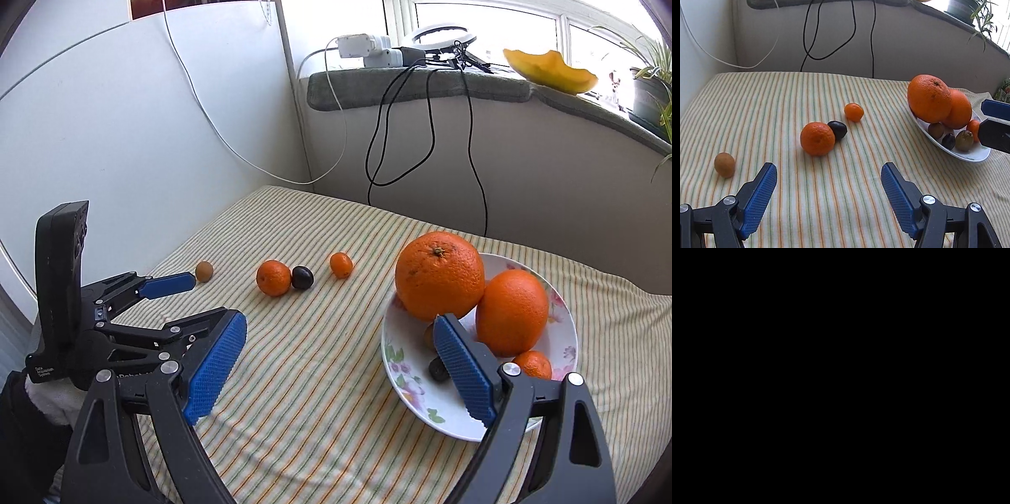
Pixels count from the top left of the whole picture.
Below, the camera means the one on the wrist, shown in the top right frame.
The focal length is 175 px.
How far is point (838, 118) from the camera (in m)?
0.25
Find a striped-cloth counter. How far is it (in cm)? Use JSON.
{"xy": [804, 214], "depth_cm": 14.7}
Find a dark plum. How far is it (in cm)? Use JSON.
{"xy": [837, 130], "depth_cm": 21.6}
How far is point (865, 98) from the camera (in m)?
0.30
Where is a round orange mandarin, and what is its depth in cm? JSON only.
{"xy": [818, 138], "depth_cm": 18.8}
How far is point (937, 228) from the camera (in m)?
0.05
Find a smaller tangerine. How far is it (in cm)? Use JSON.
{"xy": [853, 112], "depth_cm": 24.3}
